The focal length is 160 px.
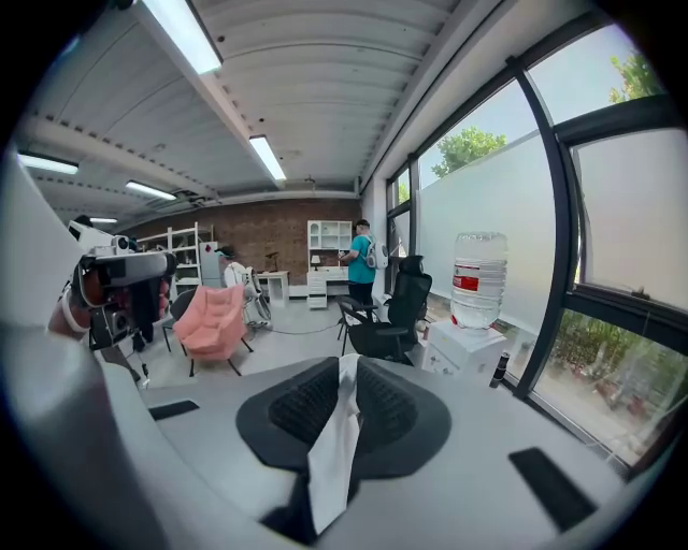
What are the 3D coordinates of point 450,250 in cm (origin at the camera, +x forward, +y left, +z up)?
(155.8, -111.7, 27.8)

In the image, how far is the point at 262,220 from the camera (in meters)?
3.819

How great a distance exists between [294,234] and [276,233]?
0.455 meters

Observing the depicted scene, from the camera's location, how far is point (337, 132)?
1.940m

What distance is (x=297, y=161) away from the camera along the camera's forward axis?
2696mm

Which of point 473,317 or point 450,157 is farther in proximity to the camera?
point 450,157

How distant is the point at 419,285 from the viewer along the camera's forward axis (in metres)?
1.278

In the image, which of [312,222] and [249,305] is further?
[312,222]

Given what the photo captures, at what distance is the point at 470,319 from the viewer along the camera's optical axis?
0.634 meters

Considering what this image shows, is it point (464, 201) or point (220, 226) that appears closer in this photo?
point (464, 201)

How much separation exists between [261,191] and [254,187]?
0.828ft

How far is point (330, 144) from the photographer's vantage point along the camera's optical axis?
87.70 inches

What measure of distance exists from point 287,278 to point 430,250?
3402 millimetres

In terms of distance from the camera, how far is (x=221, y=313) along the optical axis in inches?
65.67

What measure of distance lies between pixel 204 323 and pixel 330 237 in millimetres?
3205

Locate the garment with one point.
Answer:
[333,445]

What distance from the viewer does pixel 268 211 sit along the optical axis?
3793 millimetres

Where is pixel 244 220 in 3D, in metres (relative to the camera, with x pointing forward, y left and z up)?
(3.756, 2.692, 1.479)
